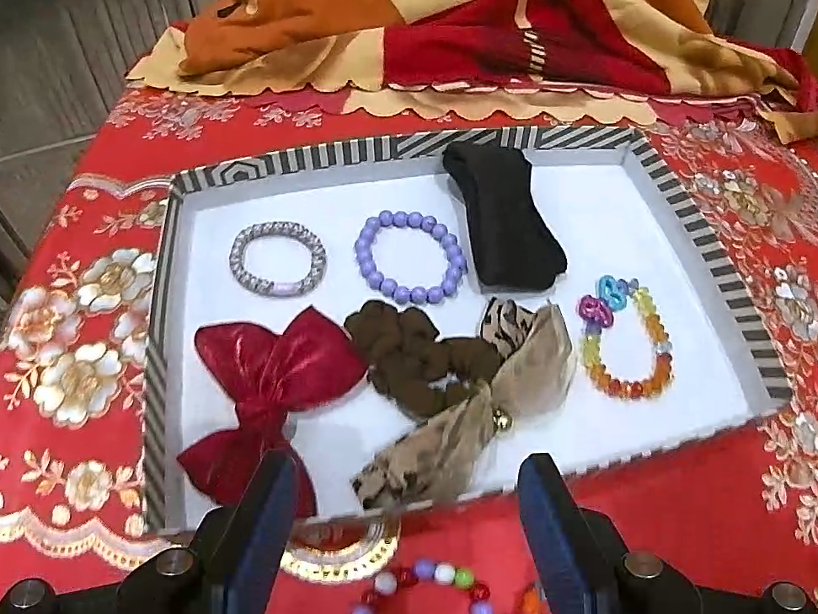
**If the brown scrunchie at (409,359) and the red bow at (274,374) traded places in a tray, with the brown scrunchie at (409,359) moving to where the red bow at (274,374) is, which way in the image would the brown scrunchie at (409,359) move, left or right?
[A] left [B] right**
[A]

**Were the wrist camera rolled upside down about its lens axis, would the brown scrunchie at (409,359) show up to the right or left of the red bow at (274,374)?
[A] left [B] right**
[A]

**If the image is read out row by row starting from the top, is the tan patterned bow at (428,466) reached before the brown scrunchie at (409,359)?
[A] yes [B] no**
[B]

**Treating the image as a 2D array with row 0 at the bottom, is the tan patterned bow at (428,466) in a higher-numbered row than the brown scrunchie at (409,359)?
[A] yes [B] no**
[B]

